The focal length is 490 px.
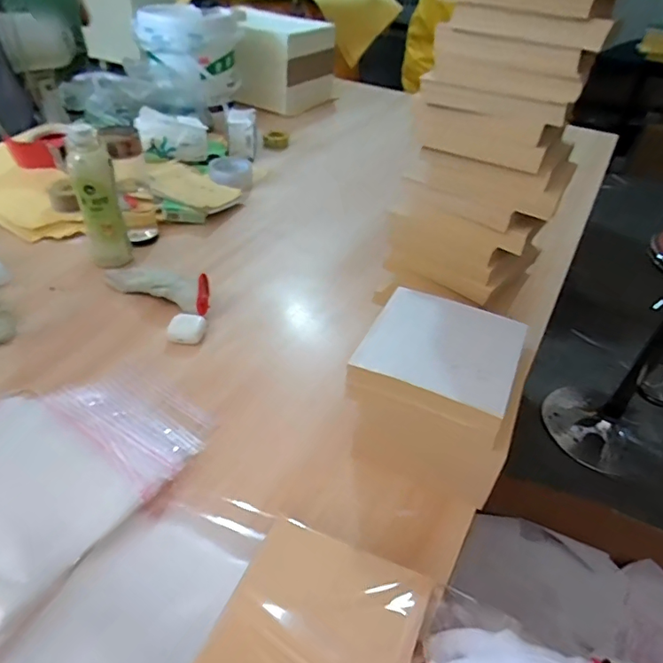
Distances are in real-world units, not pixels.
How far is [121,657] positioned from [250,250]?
1.878 ft

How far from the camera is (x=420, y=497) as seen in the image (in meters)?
0.511

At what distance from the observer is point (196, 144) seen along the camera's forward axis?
1086 millimetres

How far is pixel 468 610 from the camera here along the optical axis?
1.343 feet

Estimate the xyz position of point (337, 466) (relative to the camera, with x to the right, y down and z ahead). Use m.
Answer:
(0.006, 0.144, 0.526)

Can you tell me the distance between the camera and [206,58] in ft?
4.083

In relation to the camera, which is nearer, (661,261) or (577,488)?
(661,261)

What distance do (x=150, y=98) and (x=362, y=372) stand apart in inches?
42.13

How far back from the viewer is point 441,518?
1.654 feet

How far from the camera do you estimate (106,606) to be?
0.430 meters

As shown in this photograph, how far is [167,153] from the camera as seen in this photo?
42.48 inches

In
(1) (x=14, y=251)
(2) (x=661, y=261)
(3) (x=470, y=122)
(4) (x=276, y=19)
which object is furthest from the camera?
(4) (x=276, y=19)

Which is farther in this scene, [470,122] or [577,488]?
[577,488]

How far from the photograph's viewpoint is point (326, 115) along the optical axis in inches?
60.14

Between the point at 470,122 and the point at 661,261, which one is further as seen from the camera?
the point at 661,261

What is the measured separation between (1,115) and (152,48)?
40.8 cm

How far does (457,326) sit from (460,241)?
138 mm

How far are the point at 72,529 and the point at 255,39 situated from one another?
1261 millimetres

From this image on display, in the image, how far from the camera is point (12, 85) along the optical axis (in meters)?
1.199

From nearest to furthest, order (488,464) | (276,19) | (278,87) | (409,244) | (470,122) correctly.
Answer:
(488,464) < (470,122) < (409,244) < (278,87) < (276,19)

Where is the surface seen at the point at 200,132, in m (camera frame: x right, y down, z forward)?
(-0.286, -0.435, 1.081)

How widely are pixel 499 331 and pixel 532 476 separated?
49.51 inches

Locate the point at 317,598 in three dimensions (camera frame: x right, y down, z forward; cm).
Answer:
(-1.2, 22.4, 41.5)
